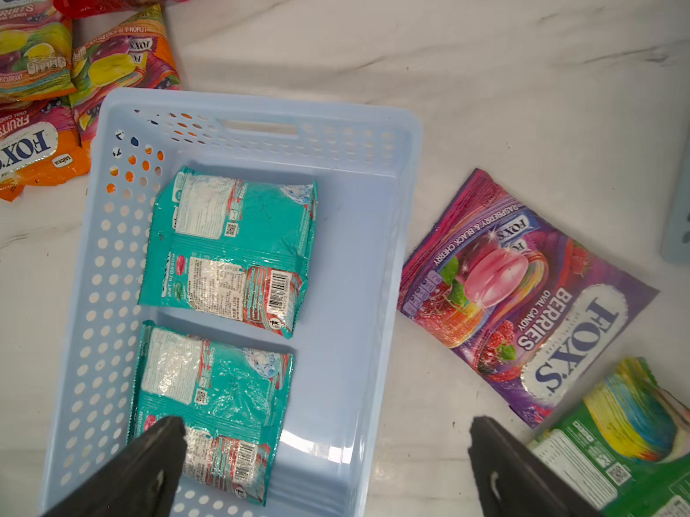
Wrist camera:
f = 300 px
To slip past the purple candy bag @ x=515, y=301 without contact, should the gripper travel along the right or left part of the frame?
Left
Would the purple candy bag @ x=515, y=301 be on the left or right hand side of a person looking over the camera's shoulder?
Right
